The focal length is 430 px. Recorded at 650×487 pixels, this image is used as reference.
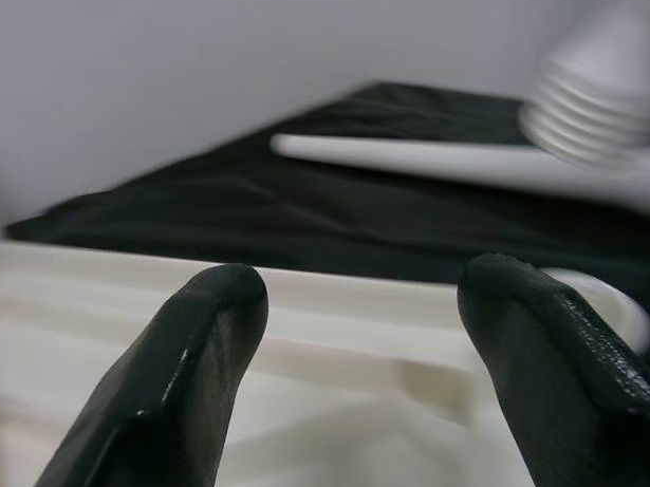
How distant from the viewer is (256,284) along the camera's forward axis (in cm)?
9.5

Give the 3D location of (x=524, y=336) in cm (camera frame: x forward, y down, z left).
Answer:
(7.3, 1.6, -3.4)

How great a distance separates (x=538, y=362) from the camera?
6.9cm

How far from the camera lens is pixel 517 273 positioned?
8.1 cm

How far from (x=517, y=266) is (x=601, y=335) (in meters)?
0.023

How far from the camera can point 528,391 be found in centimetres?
7.2

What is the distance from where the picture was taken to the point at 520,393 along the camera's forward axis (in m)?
0.076

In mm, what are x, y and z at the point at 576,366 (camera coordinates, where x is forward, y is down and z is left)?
(61, 17, -36)

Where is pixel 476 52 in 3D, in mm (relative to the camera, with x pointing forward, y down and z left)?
(857, -385, -303)

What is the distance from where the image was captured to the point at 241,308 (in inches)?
3.37

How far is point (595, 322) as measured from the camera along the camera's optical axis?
66 mm

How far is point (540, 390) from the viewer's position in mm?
69

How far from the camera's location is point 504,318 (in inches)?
3.16
